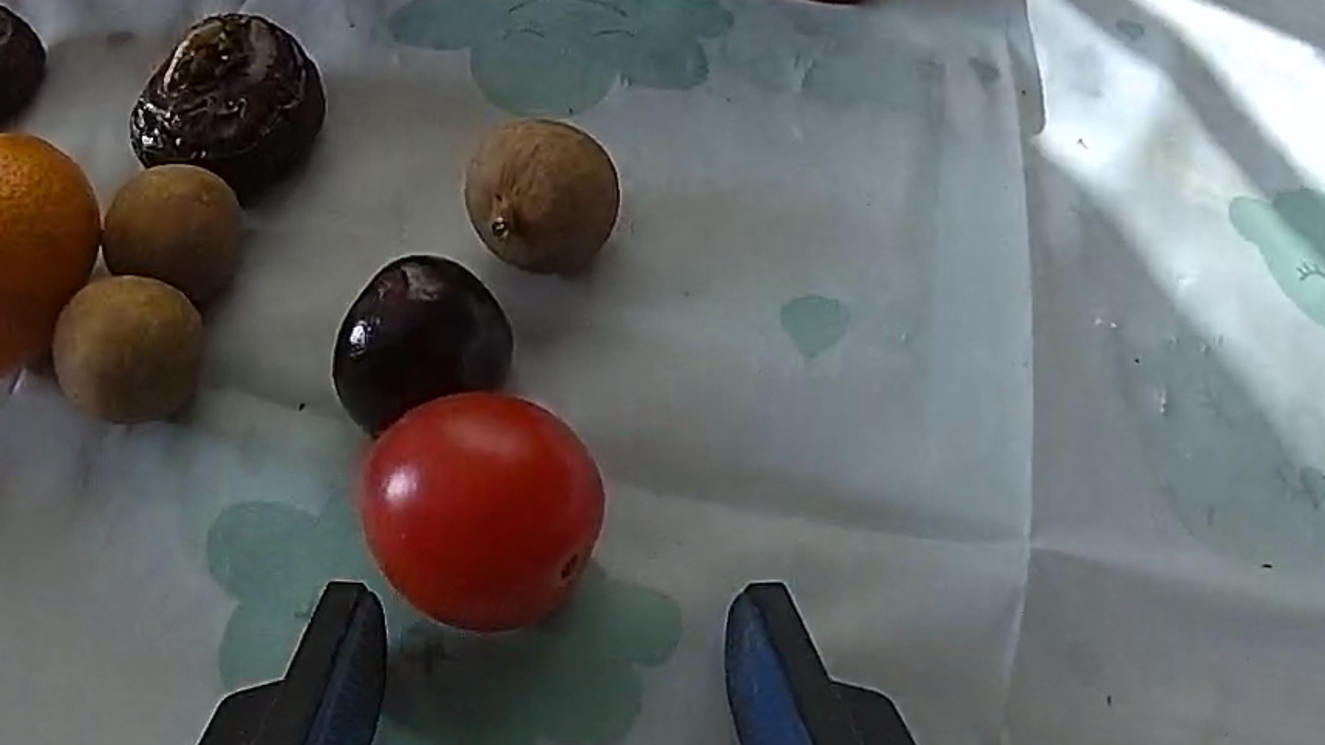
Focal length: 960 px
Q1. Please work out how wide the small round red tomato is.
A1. Probably around 3.0 cm.

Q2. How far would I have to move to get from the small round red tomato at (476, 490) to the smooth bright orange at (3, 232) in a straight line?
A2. That's roughly 8.6 cm.

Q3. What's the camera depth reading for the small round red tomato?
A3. Close to 11.2 cm.

